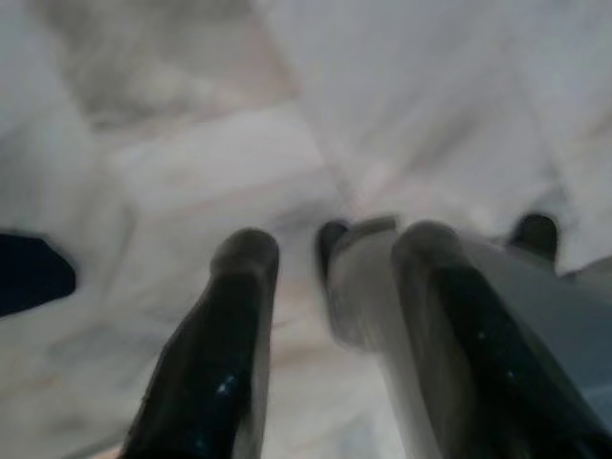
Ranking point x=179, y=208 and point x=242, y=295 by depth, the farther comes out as point x=179, y=208.
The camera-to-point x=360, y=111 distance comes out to 56 centimeters.
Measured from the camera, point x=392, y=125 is 56 centimeters away.
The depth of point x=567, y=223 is 58 centimeters.
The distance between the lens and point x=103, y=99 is 55 centimeters.
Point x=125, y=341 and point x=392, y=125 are 52 centimeters apart.
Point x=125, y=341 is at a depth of 59 centimeters.
